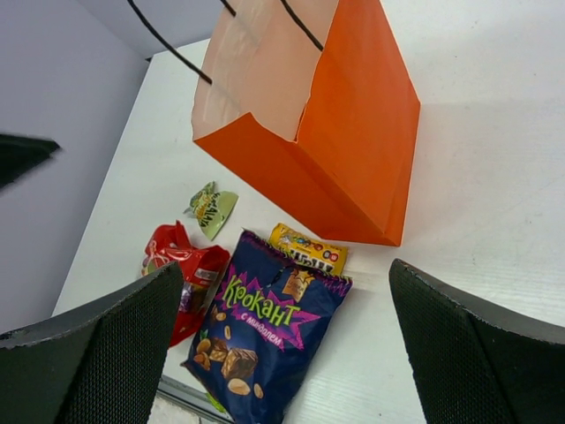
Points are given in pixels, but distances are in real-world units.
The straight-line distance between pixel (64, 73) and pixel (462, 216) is 87.3 cm.
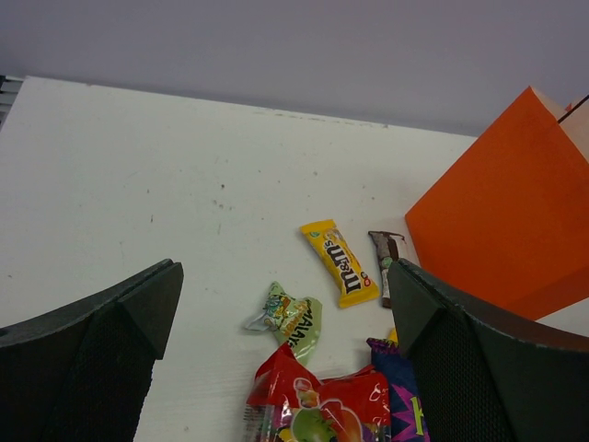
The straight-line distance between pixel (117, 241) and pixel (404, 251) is 40.7 cm.
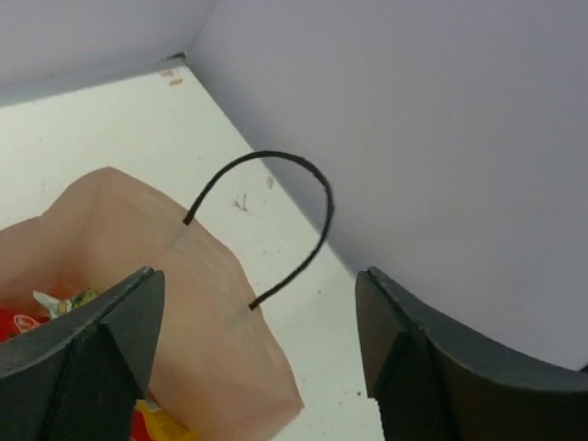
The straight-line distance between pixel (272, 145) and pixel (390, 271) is 29.2 cm.
